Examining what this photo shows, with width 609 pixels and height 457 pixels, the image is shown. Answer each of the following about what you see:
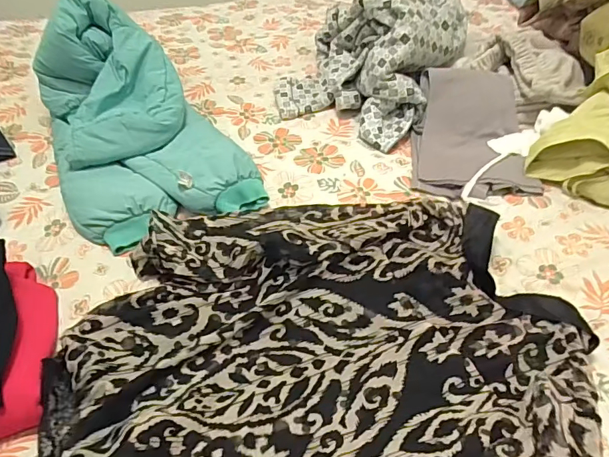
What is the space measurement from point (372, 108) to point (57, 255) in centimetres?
58.5

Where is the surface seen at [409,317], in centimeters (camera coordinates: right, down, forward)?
(13.4, 11.4, 58.3)

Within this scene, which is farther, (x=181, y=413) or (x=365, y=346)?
(x=365, y=346)

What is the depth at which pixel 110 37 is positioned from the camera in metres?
0.81

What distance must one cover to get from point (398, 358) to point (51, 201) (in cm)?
59.1

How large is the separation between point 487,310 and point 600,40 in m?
0.59

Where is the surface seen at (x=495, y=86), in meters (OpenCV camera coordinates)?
(0.355, -0.263, 0.864)

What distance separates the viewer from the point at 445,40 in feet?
2.96

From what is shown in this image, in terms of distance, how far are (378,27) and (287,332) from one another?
0.62 m

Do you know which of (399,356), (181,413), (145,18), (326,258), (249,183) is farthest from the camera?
(145,18)

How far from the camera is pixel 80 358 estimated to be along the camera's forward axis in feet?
1.65

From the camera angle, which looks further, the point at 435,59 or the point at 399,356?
the point at 435,59

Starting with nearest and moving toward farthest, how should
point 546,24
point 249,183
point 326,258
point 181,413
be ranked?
point 181,413 → point 326,258 → point 249,183 → point 546,24

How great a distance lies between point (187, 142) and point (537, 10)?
85.1 cm

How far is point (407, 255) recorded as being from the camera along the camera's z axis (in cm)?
63.8

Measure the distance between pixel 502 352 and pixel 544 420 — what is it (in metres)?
0.10

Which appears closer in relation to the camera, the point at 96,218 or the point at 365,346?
the point at 365,346

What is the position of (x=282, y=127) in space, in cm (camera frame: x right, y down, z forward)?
(-4.4, -19.6, 90.2)

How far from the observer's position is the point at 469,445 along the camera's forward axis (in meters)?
0.42

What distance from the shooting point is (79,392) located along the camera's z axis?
0.49 meters

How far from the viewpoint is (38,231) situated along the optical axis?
2.286 feet

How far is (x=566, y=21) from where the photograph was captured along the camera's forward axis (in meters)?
1.06

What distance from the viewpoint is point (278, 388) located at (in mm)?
511
